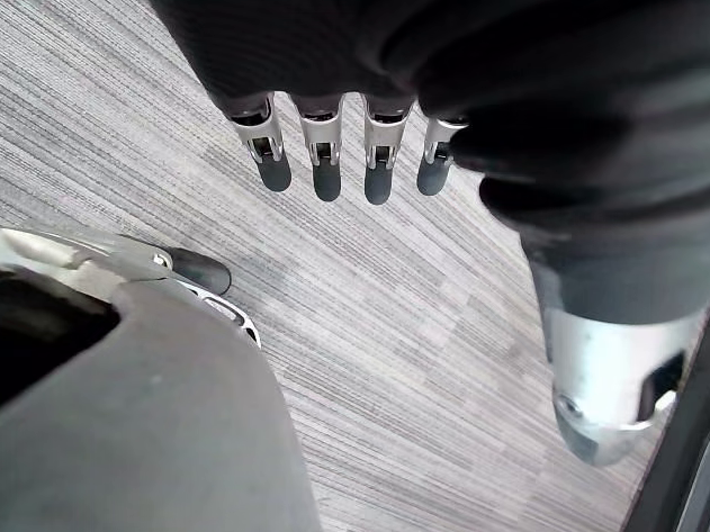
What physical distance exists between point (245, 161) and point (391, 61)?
1.810 ft

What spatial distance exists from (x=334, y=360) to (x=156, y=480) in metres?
0.56

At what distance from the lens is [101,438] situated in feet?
0.29

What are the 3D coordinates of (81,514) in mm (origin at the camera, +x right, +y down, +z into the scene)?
(-58, 53, 72)

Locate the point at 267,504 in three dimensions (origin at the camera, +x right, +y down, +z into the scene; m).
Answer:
(-0.030, 0.082, 0.116)

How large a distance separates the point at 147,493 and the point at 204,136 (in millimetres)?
561

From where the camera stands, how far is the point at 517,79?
0.170ft

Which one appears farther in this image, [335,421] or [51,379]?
[335,421]

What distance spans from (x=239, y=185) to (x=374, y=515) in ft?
2.22

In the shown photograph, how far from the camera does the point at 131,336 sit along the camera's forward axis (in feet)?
0.44

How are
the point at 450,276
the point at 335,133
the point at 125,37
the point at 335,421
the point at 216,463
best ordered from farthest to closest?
the point at 450,276 → the point at 335,421 → the point at 125,37 → the point at 335,133 → the point at 216,463

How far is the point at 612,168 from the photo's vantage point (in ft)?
0.16

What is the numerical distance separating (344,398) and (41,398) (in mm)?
598

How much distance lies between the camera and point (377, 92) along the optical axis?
88 millimetres

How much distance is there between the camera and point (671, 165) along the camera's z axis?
0.05 m

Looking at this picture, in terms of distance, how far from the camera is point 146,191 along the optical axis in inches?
20.76

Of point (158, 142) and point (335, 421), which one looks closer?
point (158, 142)

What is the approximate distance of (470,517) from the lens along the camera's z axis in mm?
757

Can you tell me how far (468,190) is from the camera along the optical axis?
0.72 metres

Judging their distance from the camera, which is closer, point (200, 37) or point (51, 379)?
point (200, 37)

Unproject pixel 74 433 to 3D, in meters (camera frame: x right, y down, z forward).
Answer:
(-0.070, 0.042, 0.086)

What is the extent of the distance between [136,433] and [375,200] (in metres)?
0.14

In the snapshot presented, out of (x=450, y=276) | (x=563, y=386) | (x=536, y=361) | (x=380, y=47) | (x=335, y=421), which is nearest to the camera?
(x=380, y=47)
